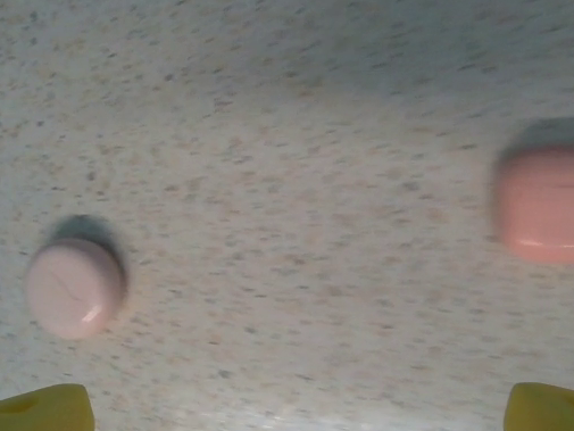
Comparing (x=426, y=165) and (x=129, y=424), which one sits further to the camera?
(x=129, y=424)

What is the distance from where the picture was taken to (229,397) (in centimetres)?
21.2

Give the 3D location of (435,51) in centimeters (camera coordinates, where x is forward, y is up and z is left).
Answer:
(18.6, 6.7, -6.1)

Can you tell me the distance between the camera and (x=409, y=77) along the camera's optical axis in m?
0.19

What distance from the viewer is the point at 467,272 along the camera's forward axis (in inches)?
7.32

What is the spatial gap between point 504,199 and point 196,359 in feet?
0.51

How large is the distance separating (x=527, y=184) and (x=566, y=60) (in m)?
0.06

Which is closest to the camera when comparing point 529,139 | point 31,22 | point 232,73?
point 529,139

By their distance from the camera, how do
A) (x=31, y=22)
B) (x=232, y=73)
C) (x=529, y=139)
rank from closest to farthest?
(x=529, y=139)
(x=232, y=73)
(x=31, y=22)

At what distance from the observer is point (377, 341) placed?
0.640ft

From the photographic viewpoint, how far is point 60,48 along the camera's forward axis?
224 mm

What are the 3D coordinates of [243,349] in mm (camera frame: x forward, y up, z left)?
(209, -64, 21)

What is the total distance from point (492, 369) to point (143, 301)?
16.5 centimetres

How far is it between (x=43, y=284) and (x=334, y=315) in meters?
0.14

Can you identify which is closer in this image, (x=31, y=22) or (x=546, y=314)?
(x=546, y=314)

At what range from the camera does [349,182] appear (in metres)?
0.20

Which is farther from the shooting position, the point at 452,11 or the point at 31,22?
the point at 31,22

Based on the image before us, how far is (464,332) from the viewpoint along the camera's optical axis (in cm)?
18.7

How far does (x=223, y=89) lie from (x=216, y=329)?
112 millimetres

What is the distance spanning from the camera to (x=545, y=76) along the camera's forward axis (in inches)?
6.98

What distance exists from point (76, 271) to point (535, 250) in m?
0.20

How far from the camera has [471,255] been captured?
0.18m

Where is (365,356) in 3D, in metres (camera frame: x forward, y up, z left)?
(0.197, -0.063, -0.035)
